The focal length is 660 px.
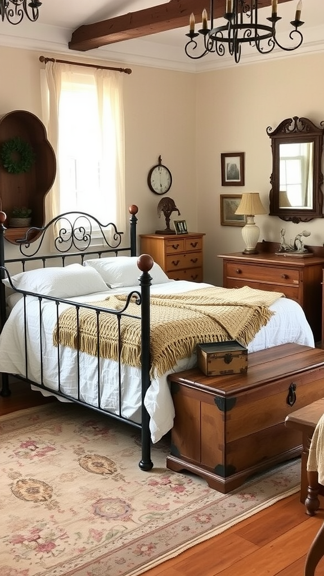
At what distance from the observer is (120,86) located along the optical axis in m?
5.69

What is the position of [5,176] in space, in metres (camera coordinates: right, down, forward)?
(-1.20, -0.85, 5.04)

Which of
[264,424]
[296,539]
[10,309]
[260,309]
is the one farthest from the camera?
[10,309]

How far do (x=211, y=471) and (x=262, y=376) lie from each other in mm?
548

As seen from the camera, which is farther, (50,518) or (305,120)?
(305,120)

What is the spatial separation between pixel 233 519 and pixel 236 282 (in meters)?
3.13

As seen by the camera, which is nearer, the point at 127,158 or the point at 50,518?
the point at 50,518

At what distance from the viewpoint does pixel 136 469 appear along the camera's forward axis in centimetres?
346

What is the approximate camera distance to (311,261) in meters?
5.37

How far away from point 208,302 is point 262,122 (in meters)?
2.53

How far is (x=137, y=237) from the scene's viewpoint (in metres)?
6.07

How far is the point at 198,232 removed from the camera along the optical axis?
6.70m

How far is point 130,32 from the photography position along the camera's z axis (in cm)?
479

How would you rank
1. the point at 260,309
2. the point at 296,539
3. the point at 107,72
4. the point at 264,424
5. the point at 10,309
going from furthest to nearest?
the point at 107,72, the point at 10,309, the point at 260,309, the point at 264,424, the point at 296,539

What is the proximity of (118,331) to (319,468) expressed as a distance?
1534 millimetres

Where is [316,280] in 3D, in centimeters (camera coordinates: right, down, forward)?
(128, -6, 546)

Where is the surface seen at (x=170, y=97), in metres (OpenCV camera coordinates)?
(0.08, -1.81, 6.24)

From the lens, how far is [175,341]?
11.4ft

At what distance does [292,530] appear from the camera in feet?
9.37

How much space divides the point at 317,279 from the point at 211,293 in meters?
1.34

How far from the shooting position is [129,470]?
344 centimetres

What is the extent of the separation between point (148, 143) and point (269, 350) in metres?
2.87

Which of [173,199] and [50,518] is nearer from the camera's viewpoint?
[50,518]
